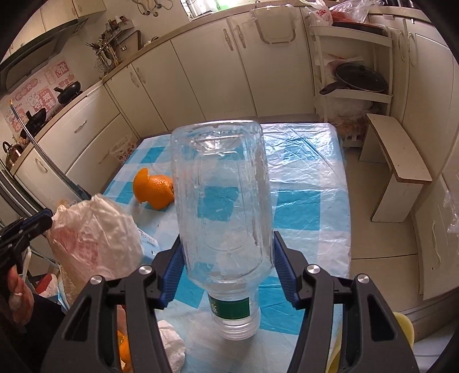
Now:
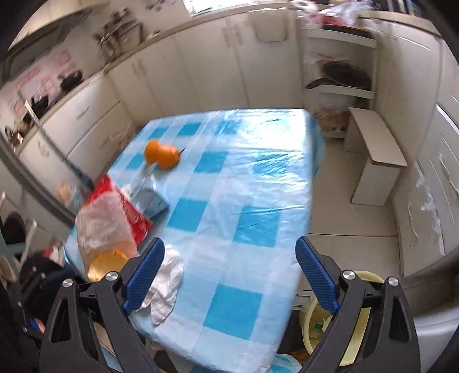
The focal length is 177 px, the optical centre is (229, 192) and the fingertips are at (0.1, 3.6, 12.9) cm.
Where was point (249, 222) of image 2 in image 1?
[269, 300]
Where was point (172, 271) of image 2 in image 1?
[172, 354]
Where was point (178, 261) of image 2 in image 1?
[177, 345]
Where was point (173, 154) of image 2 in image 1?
[168, 189]
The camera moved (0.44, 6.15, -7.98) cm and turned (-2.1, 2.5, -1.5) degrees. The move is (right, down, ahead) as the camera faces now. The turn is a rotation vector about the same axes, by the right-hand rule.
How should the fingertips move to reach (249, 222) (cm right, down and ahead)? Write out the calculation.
In image 1: (269, 300)
Lens distortion: too large to triangulate
Depth by eye ~ 23.1 cm
Right of the camera = (x - centre x) * depth / focal length = (249 - 229) * 23.1 / 177 = 2.6 cm
Down from the camera = (y - centre y) * depth / focal length = (222 - 192) * 23.1 / 177 = 3.9 cm
Offset = (right, down, depth) - fingertips = (2.6, 3.9, 23.1) - (0.1, 3.6, 12.9) = (2.5, 0.3, 10.2) cm
Would closing now pinch that exact spot? no
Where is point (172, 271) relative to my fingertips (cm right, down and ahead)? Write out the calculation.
In image 1: (172, 354)
Lens distortion: too large to triangulate
Depth by eye ~ 19.9 cm
Right of the camera ~ -7.3 cm
Down from the camera ~ 9.9 cm
Offset = (right, down, depth) - fingertips = (-7.3, 9.9, 19.9) - (0.1, 3.6, 12.9) = (-7.4, 6.3, 7.0) cm
Would closing now pinch that exact spot? no
